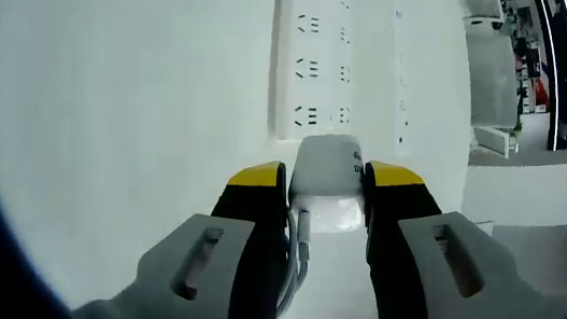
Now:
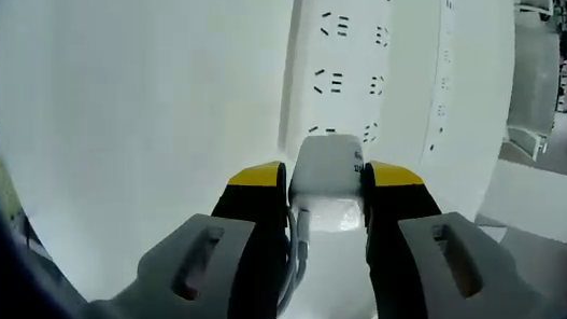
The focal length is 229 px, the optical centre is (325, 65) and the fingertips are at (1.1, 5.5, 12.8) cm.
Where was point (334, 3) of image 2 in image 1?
[306, 8]
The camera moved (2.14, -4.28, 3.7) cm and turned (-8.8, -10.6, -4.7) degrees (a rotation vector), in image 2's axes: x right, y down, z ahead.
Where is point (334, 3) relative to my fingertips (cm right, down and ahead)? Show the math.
Match in image 1: (306, 8)
Lens distortion: small
Without the rotation = (306, 8) rotated by (8.8, 10.6, 4.7) degrees = (355, -31)
Shift in y = -31 - 3 = -34 px
Pixels from centre = -31 - 65 = -96 px
Depth = (focal length × move down - pixels from centre × move ahead) / shift = (229 × (-4.28) - (-96) × 3.7) / (-34) = (-980.12 - (-355.2)) / (-34) = -624.92 / (-34) = 18.4 cm
Right of the camera = (x - centre x) × depth / focal length = (334 - 325) × 18.4 / 229 = 0.7 cm
Down from the camera = (y - centre y) × depth / focal length = (3 - 65) × 18.4 / 229 = -5.0 cm
Offset = (right, down, depth) - fingertips = (0.7, -5.0, 18.4) - (1.1, 5.5, 12.8) = (-0.4, -10.5, 5.6) cm
Is that point where the fingertips would close? no
